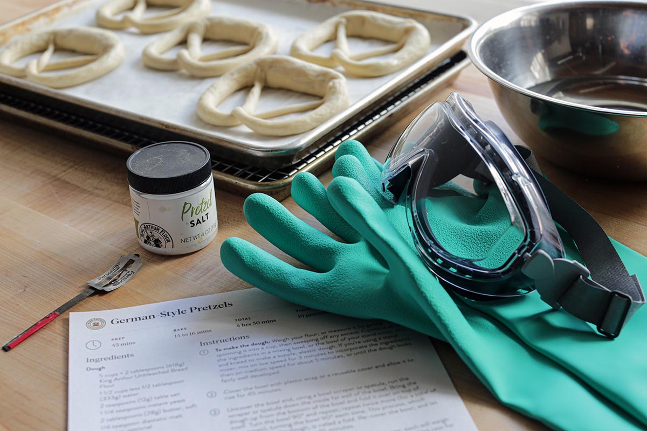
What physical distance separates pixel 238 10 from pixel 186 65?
1.05 ft

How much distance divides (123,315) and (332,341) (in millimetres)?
205

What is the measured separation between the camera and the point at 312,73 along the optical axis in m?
0.94

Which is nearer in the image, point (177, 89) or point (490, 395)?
point (490, 395)

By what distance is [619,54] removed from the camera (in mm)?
887

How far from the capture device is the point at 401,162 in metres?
0.62

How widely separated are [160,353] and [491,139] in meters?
0.36

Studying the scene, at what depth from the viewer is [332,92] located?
885 millimetres

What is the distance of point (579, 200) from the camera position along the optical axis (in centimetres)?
76

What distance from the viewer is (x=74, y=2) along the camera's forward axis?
4.14ft

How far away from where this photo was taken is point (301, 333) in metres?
0.57

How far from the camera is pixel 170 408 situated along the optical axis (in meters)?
0.49

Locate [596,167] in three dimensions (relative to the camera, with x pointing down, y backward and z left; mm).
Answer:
(-58, -738, -331)

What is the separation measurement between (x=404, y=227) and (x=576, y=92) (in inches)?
15.6

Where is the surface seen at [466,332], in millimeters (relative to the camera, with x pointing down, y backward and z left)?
(100, -517, -122)

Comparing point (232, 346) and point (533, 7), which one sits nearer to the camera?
point (232, 346)

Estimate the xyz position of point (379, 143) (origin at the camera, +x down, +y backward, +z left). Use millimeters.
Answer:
(-107, -906, -83)

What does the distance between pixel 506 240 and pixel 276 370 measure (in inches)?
9.1

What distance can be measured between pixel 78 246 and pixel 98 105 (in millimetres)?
246

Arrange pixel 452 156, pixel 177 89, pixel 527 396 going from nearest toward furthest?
1. pixel 527 396
2. pixel 452 156
3. pixel 177 89

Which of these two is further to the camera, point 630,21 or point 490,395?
point 630,21

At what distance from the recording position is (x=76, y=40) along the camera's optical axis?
112cm

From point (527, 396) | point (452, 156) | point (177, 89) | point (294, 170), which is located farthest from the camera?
point (177, 89)
